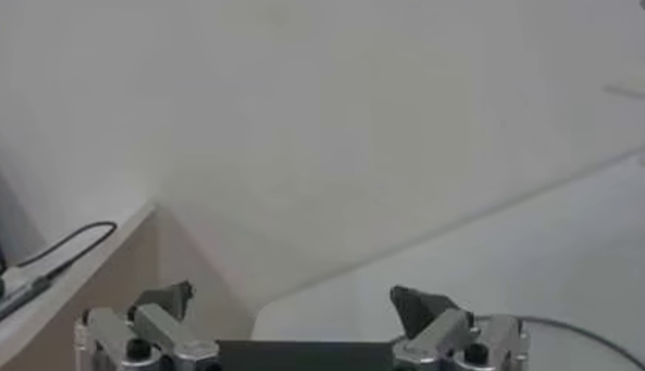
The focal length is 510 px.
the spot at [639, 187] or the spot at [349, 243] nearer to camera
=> The spot at [639, 187].
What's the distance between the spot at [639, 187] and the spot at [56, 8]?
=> 70.8 centimetres.
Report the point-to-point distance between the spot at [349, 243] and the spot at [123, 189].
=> 31.6 centimetres.
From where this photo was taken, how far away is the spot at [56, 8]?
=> 61.2 centimetres.
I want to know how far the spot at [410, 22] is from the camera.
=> 60.4 centimetres.
